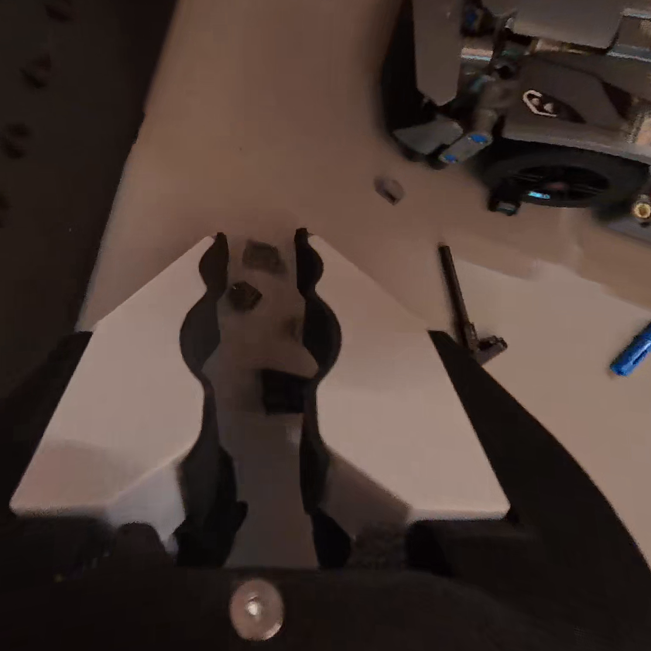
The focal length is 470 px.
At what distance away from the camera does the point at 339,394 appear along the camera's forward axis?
8.2 centimetres

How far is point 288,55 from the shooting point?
158 mm

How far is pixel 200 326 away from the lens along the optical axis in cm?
9.8

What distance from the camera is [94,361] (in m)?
0.081

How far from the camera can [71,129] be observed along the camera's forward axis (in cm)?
12.8

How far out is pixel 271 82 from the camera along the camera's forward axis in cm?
15.7

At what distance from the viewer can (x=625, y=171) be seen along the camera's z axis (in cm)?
13.9

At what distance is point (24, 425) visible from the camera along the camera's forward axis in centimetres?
6.9

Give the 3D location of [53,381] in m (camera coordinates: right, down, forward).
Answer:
(-0.047, 0.010, 0.077)

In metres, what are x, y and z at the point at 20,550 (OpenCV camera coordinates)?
(-0.038, 0.027, 0.056)

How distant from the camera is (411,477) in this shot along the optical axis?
0.235 feet

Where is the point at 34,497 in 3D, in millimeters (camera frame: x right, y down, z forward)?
(-40, 23, 61)
